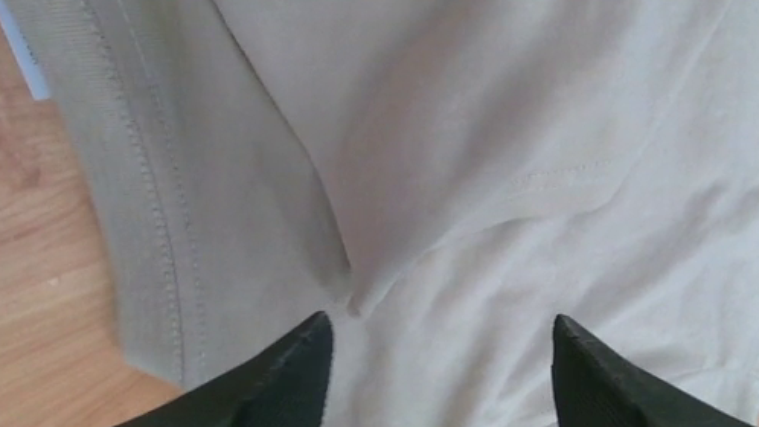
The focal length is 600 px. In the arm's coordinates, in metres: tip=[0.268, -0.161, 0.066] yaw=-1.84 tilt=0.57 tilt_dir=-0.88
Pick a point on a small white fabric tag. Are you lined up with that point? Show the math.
Small white fabric tag: at (29, 66)
Spot straight below the gripper: (391, 261)
Error right in the picture ≈ -0.087 m
Error up in the picture ≈ 0.061 m
Picture right, in the arm's axes = (cos(yaw), sin(yaw)) = (cos(-1.84), sin(-1.84)) = (-0.266, -0.964)
Picture up, in the arm's axes = (-sin(yaw), cos(yaw)) = (0.964, -0.266)
Move = error right · picture right + error up · picture up = -0.087 · (-0.266, -0.964) + 0.061 · (0.964, -0.266) = (0.082, 0.068) m
Target = tip + move = (0.268, -0.161) + (0.082, 0.068) = (0.350, -0.093) m
Distance to move = √(0.082² + 0.068²) = 0.107 m
Lined up (within 0.02 m)? 0.107 ≥ 0.02, so no
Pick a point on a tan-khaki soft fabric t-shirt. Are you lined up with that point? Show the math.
Tan-khaki soft fabric t-shirt: at (445, 115)
Spot straight below the gripper: (391, 261)
Error right in the picture ≈ 0.022 m
Error up in the picture ≈ 0.042 m
Picture right, in the arm's axes = (cos(yaw), sin(yaw)) = (cos(-1.84), sin(-1.84)) = (-0.266, -0.964)
Picture up, in the arm's axes = (-sin(yaw), cos(yaw)) = (0.964, -0.266)
Move = error right · picture right + error up · picture up = 0.022 · (-0.266, -0.964) + 0.042 · (0.964, -0.266) = (0.035, -0.032) m
Target = tip + move = (0.268, -0.161) + (0.035, -0.032) = (0.303, -0.193) m
Distance to move = √(0.035² + (-0.032)²) = 0.047 m
Lined up (within 0.02 m)? 0.047 ≥ 0.02, so no
